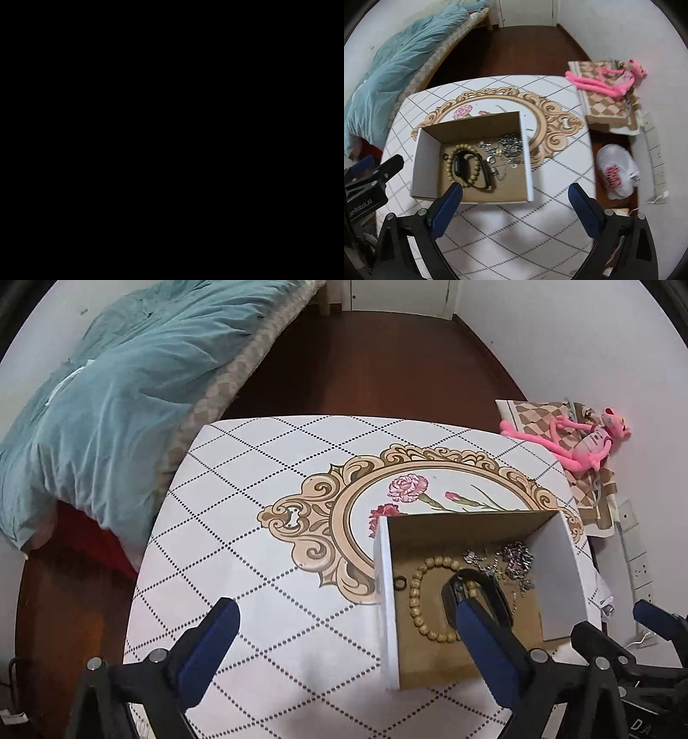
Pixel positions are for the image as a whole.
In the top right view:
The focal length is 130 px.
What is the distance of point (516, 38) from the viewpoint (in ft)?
4.170

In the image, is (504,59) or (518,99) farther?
(504,59)

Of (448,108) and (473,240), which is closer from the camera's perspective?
(473,240)

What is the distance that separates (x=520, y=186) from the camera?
21.1 cm

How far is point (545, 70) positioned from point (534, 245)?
115.3 centimetres

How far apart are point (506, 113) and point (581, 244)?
9.88 inches

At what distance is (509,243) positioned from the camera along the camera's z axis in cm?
17.6

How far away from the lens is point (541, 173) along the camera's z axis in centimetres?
21.7

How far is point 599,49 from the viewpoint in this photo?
2.275ft

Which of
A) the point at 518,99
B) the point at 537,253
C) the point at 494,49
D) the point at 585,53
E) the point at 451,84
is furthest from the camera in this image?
the point at 494,49

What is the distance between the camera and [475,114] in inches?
10.81

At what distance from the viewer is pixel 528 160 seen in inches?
6.08

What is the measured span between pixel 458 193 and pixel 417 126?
0.978 feet

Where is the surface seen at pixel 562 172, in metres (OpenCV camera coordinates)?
(0.081, 0.044, 0.213)

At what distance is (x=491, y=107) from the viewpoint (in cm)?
27.7

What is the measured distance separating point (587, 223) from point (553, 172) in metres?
0.146

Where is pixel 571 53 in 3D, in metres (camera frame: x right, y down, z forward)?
(0.616, -1.012, 1.077)
